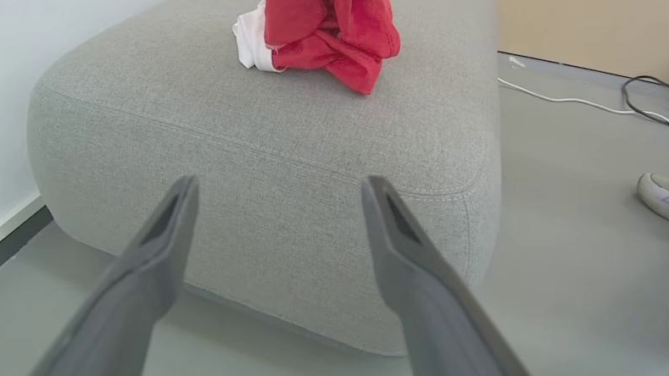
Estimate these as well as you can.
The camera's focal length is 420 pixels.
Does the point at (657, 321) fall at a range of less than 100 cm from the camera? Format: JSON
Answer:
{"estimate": true}
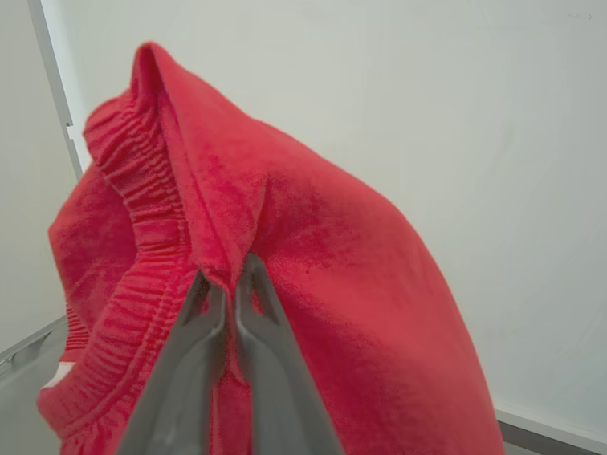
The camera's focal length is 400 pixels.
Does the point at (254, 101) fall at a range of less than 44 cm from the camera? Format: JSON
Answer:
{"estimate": false}
